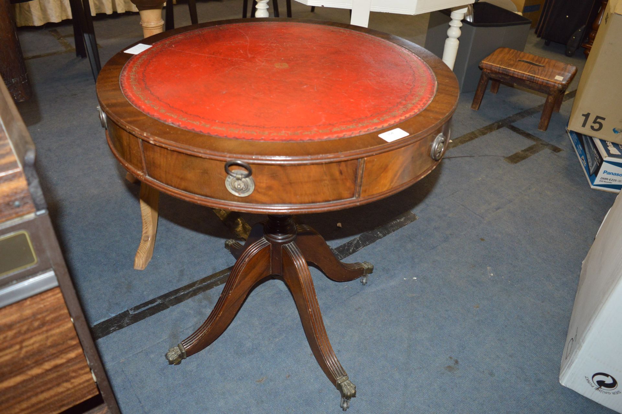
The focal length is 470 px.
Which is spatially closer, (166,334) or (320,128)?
(320,128)

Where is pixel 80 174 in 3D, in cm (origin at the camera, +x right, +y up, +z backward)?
(-115, 16, -233)

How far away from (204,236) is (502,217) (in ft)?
4.55

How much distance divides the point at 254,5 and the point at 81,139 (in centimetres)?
248

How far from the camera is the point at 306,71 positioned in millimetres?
1301

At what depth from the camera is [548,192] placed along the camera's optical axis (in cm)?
241

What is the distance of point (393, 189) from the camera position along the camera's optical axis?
112 cm

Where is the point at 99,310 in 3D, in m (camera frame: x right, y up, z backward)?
(-0.76, -0.37, -1.67)

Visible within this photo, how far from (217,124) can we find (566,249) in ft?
5.63

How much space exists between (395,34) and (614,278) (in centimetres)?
374

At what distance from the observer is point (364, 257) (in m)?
1.96

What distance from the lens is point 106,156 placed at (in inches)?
97.6

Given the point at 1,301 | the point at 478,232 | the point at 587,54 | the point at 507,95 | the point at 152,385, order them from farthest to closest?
the point at 587,54 > the point at 507,95 > the point at 478,232 > the point at 152,385 > the point at 1,301

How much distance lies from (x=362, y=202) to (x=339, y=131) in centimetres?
17

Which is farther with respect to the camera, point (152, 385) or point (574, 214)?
point (574, 214)

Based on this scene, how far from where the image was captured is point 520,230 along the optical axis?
214 cm

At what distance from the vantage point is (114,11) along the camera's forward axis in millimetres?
4465

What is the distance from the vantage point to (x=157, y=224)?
1.94 metres

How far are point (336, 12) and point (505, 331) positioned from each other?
13.7 feet

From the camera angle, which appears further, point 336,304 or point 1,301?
point 336,304

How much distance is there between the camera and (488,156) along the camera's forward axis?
105 inches

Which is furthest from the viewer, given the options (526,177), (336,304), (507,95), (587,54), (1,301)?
(587,54)

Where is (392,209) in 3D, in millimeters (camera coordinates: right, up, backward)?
(390, -12, -2230)
